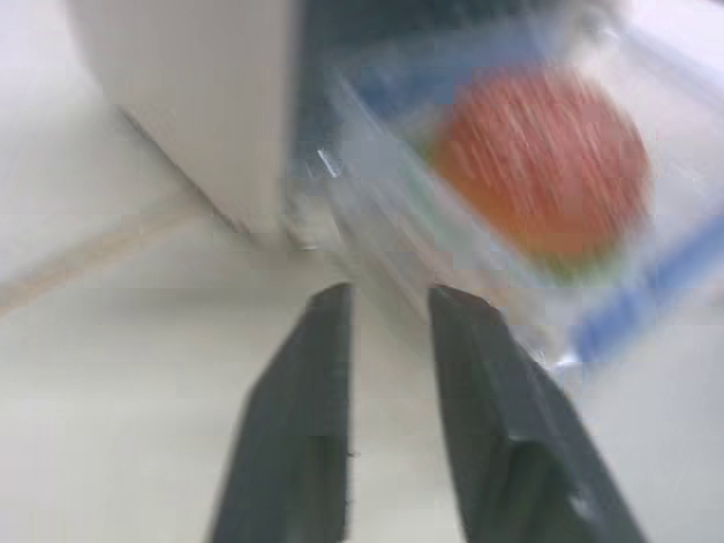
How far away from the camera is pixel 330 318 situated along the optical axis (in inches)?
3.32

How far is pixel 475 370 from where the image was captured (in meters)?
0.068

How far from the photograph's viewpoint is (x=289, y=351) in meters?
0.076

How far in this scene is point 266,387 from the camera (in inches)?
2.80

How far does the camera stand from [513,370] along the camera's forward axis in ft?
0.218

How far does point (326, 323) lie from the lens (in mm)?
83

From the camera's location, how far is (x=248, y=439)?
6.5cm

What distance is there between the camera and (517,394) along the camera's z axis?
6.3 centimetres

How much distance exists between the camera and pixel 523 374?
66mm
